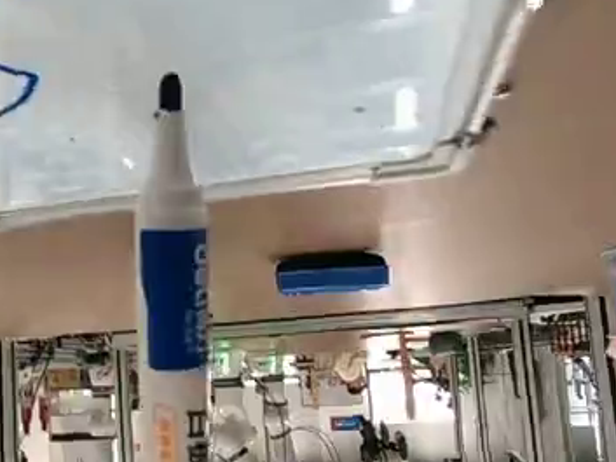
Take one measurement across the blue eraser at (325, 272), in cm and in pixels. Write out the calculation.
Real size: about 10.6 cm
Edges: (276, 274), (387, 270)
Size in pixels = sqrt((387 - 276)^2 + (274 - 270)^2) = 111 px
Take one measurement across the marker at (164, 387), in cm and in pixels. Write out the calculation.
Real size: about 1.4 cm
Edges: (140, 387), (208, 387)
Size in pixels = 208 - 140 = 68 px
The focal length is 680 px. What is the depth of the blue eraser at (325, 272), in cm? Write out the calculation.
Distance = focal length * real size / size in pixels = 680 * 10.6 / 111 = 64.9 cm
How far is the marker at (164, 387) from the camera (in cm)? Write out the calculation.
Distance = focal length * real size / size in pixels = 680 * 1.4 / 68 = 14.0 cm
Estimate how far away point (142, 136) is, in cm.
27.6
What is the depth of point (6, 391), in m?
1.485
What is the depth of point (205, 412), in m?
0.139
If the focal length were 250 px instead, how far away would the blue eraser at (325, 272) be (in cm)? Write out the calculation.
Distance = focal length * real size / size in pixels = 250 * 10.6 / 111 = 23.9 cm
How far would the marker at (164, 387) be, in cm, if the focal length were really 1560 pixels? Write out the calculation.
Distance = focal length * real size / size in pixels = 1560 * 1.4 / 68 = 32.1 cm
